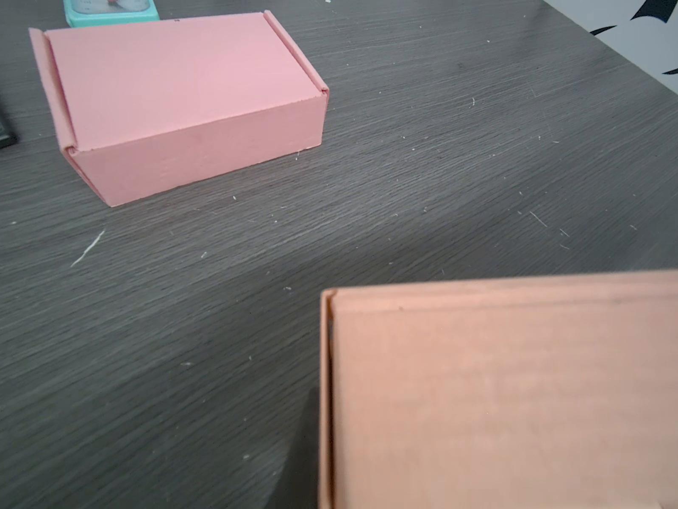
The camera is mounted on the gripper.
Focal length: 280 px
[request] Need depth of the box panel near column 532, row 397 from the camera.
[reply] 5.6 cm
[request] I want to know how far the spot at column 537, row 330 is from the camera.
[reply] 6.3 cm
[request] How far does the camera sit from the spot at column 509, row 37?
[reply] 37.7 cm
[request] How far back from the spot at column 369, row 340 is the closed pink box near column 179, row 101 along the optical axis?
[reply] 10.1 cm
